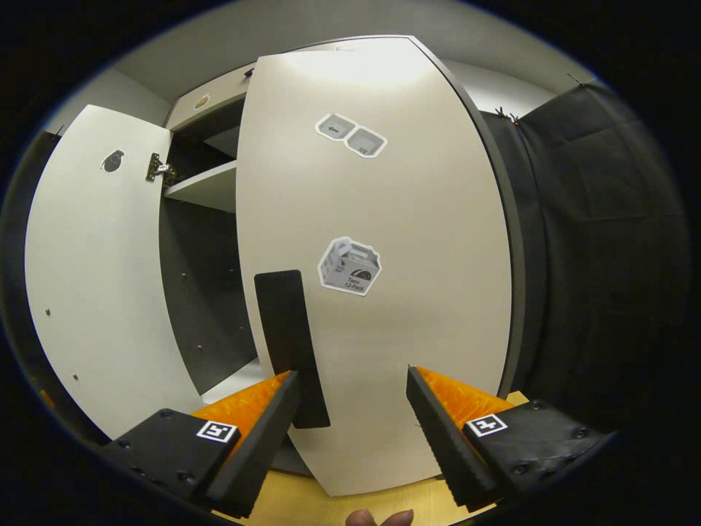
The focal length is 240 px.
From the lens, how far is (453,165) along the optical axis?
20.1cm

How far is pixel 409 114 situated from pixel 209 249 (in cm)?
47.5

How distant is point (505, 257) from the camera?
199mm

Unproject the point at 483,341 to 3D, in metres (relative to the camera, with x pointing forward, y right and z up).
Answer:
(0.200, 0.137, -0.090)

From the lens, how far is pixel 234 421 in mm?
72

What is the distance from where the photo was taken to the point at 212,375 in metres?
0.365

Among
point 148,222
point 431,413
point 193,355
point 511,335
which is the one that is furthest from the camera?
point 193,355

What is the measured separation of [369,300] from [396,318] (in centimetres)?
3.2

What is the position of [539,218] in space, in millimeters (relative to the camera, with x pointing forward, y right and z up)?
(759, 827, 228)

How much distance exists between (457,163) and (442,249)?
10.4cm

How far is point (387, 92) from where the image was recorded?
20.4 cm

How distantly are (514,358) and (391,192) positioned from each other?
9.61 inches

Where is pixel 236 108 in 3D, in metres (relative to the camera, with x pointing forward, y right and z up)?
(0.304, -0.206, 0.326)

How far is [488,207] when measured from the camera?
0.200 meters

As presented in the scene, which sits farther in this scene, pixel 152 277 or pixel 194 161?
pixel 194 161

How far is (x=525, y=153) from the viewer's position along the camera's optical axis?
76.3 cm

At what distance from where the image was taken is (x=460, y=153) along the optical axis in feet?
0.659

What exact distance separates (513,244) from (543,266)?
881 mm

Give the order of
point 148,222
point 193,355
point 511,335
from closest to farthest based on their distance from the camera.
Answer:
point 511,335, point 148,222, point 193,355

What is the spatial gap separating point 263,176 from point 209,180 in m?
0.200

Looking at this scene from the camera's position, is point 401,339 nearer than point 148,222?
Yes

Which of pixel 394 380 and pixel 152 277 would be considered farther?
pixel 152 277

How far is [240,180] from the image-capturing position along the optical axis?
0.202 m
